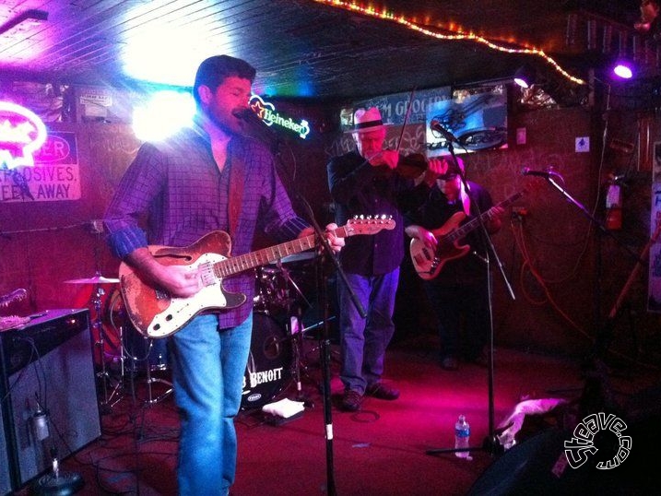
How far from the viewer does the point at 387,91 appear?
7120mm

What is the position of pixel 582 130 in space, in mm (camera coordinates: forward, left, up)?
(5631, -2520, 1177)

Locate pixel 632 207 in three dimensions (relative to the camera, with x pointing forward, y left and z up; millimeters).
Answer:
(5451, -2931, 389)

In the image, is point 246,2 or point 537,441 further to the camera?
point 246,2

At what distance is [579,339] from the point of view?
19.2 feet

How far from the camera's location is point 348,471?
355 cm

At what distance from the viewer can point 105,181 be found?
6010 millimetres

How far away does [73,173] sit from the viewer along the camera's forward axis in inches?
228

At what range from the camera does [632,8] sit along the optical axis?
4.36 m

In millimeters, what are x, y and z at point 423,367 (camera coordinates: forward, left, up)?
(5792, -959, -1229)

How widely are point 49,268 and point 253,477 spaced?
343cm

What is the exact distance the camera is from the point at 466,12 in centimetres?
415

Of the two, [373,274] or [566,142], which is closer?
[373,274]

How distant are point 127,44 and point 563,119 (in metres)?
4.22

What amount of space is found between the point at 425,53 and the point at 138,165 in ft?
11.6

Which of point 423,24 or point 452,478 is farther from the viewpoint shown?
point 423,24

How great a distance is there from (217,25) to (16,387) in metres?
2.85

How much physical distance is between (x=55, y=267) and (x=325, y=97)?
3873 millimetres

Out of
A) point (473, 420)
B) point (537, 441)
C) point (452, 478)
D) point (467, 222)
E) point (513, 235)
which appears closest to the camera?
point (537, 441)

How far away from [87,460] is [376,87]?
16.4 ft

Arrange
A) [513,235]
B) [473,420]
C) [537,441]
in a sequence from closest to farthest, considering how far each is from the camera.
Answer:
[537,441] → [473,420] → [513,235]

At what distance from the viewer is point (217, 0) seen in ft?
12.1

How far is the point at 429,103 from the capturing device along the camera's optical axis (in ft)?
22.4
